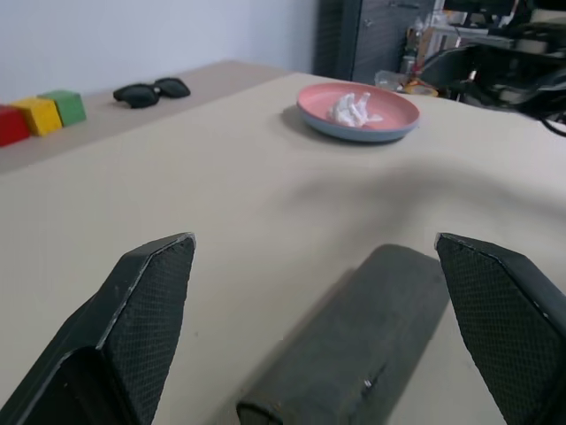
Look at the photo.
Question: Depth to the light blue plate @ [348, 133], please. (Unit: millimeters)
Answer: Estimated at 468 millimeters.

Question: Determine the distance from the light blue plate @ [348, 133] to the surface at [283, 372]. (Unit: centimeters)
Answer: I'd say 37 centimeters.

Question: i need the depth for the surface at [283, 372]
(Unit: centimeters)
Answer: Somewhere near 16 centimeters.

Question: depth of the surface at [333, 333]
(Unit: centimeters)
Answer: About 18 centimeters from the camera.

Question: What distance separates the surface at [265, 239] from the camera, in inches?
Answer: I'd estimate 12 inches.

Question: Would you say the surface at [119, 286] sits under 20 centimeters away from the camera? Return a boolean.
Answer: True

